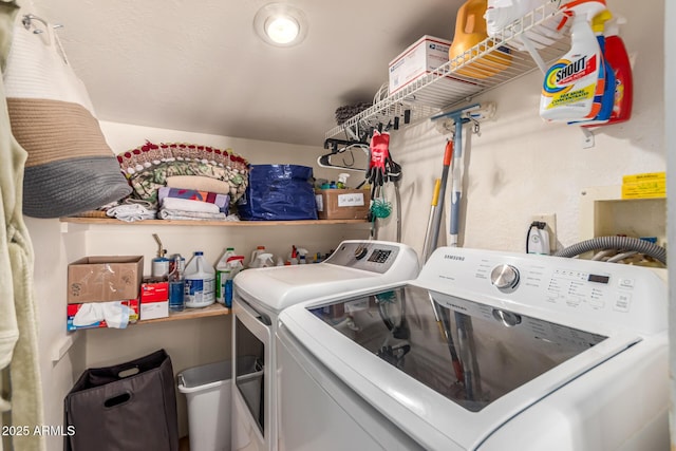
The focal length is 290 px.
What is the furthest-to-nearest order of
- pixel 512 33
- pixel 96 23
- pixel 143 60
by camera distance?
pixel 143 60 → pixel 96 23 → pixel 512 33

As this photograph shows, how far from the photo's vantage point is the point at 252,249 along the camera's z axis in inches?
88.0

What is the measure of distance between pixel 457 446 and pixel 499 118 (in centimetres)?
125

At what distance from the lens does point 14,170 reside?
595mm

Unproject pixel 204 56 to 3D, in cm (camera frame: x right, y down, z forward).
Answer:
(-58, -73, 124)

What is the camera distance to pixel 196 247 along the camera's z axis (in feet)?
6.75

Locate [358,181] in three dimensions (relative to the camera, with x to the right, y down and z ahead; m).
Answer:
(0.17, -0.37, 2.41)

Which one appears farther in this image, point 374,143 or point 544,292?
point 374,143

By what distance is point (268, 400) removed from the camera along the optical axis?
3.47 ft

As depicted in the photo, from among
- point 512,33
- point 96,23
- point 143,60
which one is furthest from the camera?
point 143,60

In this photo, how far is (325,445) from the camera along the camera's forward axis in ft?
2.13

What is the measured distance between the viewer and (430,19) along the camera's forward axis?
1.09 metres

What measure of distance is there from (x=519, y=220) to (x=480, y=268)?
12.6 inches

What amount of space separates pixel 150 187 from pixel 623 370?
6.81 ft

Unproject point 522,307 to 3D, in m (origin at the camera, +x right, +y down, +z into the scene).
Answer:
(0.55, 0.24, 0.85)

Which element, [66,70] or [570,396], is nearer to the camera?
[570,396]

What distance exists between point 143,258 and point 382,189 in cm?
164

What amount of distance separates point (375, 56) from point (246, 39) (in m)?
0.55

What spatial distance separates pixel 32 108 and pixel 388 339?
1061 mm

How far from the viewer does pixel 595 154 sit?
93cm

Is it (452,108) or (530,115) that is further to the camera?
(452,108)

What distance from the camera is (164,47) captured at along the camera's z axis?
117 cm

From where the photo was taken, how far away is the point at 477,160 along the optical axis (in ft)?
4.32
